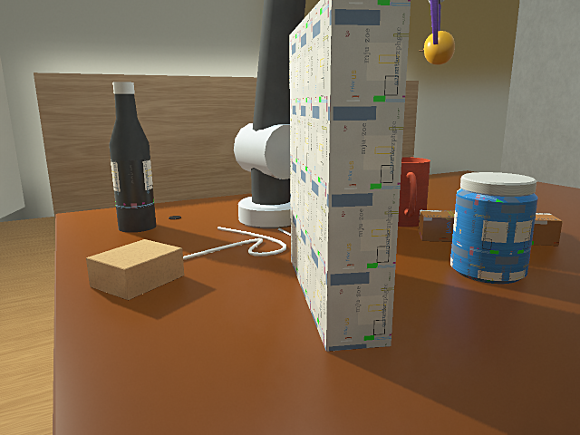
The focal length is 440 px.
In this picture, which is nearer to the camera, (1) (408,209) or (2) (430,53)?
(1) (408,209)

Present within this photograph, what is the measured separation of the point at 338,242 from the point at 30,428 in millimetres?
1774

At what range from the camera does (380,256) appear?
346mm

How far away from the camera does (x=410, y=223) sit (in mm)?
719

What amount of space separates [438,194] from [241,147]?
482 millimetres

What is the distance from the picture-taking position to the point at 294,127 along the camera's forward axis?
0.484m

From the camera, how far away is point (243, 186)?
1.251 metres

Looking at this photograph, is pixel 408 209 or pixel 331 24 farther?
pixel 408 209

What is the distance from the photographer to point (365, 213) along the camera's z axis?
1.099 feet

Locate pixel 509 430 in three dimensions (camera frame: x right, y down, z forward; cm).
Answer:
(13.7, 13.3, 27.4)

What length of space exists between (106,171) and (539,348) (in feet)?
3.265

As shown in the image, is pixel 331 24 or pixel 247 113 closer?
pixel 331 24

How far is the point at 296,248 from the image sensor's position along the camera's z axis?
1.668ft

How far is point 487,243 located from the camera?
18.91 inches

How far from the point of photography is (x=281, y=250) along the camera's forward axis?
0.598 meters

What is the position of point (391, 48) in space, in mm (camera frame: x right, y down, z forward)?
(71, -118, 307)

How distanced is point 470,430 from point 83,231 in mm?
633

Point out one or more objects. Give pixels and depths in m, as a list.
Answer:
- bottle (130, 165): 0.675 m
- box (348, 164): 0.323 m
